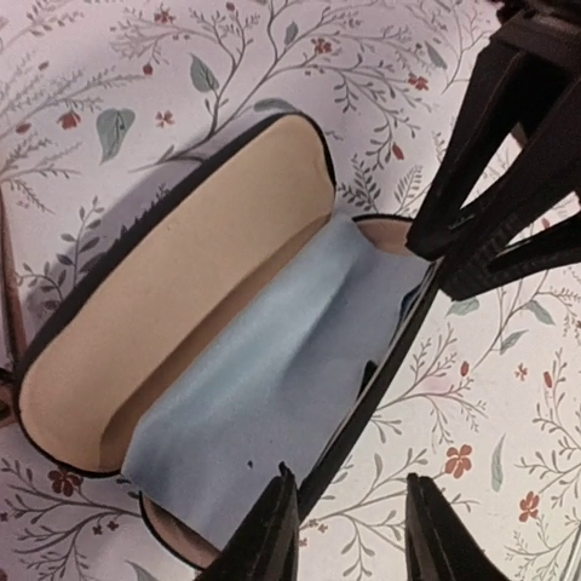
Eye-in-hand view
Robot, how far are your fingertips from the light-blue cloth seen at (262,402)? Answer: Around 5.4 centimeters.
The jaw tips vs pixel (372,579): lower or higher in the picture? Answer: Higher.
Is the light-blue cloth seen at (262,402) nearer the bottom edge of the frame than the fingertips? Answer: No.
